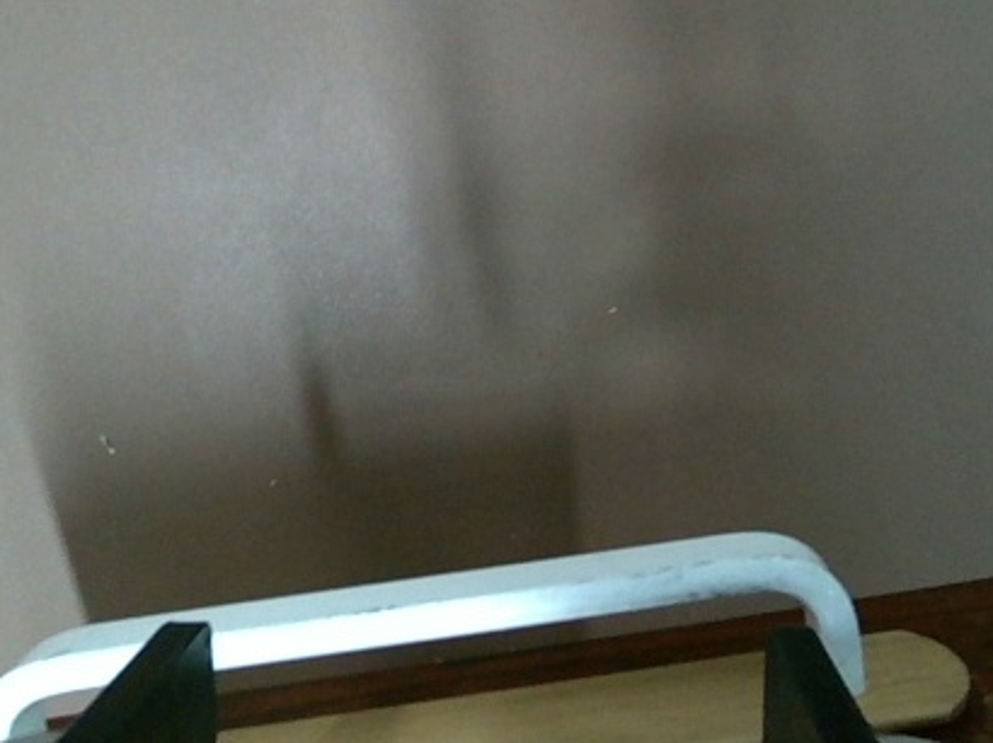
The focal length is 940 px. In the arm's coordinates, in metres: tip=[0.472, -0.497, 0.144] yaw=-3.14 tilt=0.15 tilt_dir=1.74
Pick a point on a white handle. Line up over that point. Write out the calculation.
White handle: at (524, 596)
Going straight down, the gripper lands at: (492, 627)
Error right in the image ≈ 0.006 m
Error up in the image ≈ 0.005 m
Image right, in the arm's axes = (cos(yaw), sin(yaw)) = (cos(-3.14), sin(-3.14)) = (-1.000, -0.002)
Image up, in the arm's axes = (-sin(yaw), cos(yaw)) = (0.002, -1.000)
Move = error right × image right + error up × image up = 0.006 × (-1.000, -0.002) + 0.005 × (0.002, -1.000) = (-0.006, -0.005) m
Goal = tip + move = (0.472, -0.497) + (-0.006, -0.005) = (0.466, -0.502) m
Length of the move = √((-0.006)² + (-0.005)²) = 0.008 m
Lined up before the move (within 0.02 m)? 0.008 < 0.02, so yes
